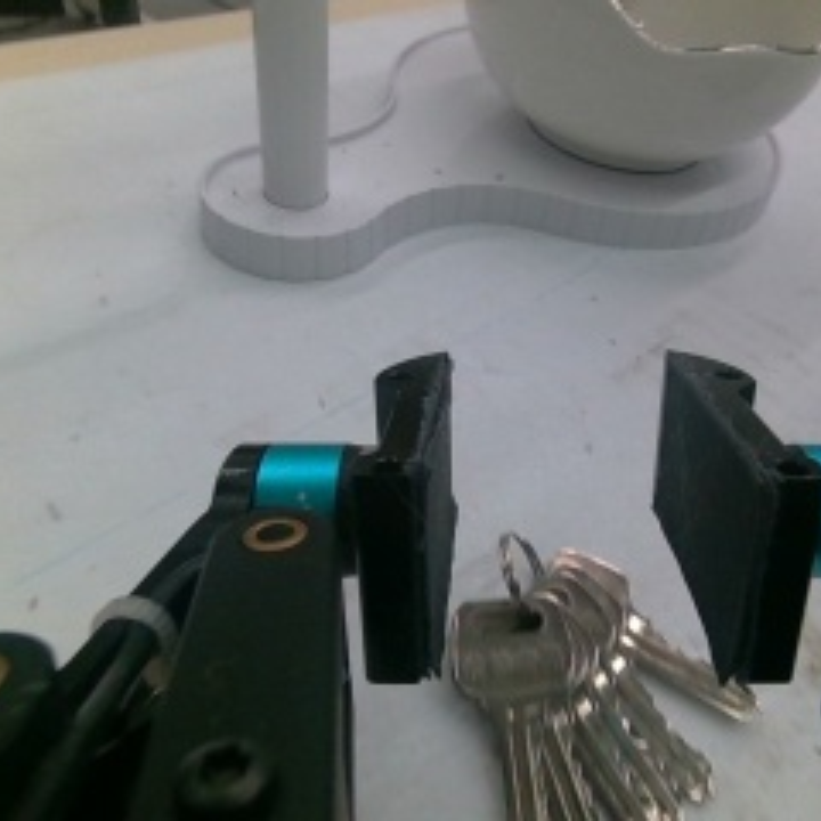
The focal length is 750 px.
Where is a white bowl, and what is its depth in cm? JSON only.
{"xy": [651, 80], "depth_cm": 23.2}
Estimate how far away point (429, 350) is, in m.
0.216
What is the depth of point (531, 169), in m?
0.270
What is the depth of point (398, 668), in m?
0.087
